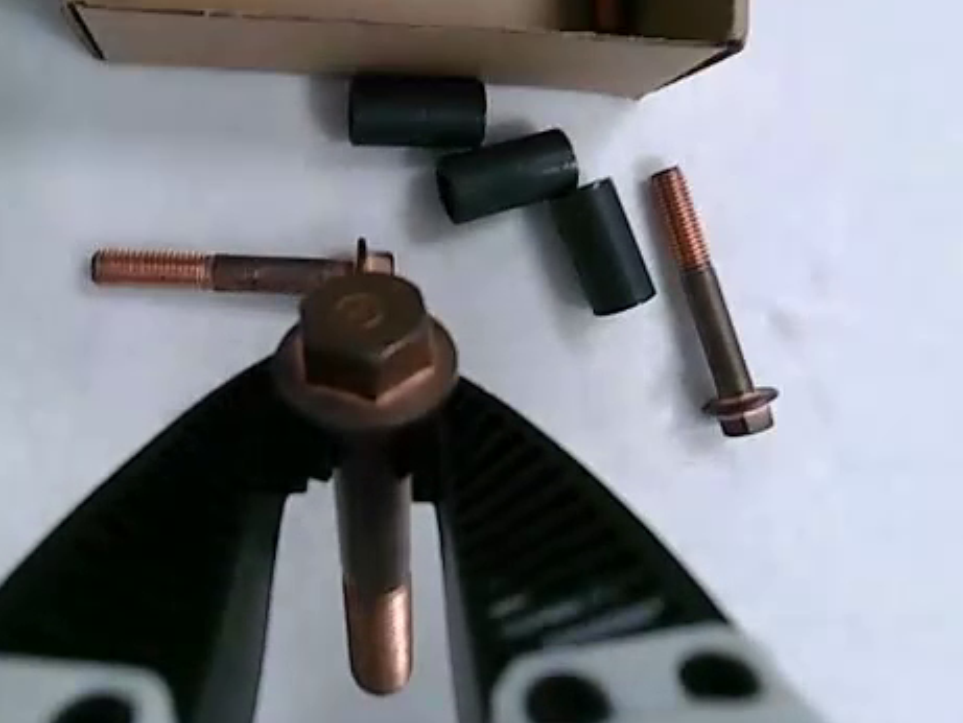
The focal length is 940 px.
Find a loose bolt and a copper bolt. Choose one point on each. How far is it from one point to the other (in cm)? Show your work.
Loose bolt: at (702, 293), depth: about 26.1 cm
Copper bolt: at (372, 370), depth: about 11.1 cm
Offset across the image: about 8.5 cm
Depth offset = 26.1 - 11.1 = 15.0 cm
Distance = sqrt(offset across the image^2 + depth offset^2) = sqrt(8.5^2 + 15.0^2) = 17.2 cm
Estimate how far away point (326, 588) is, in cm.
24.7
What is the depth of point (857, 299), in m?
0.277
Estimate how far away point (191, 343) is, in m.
0.246
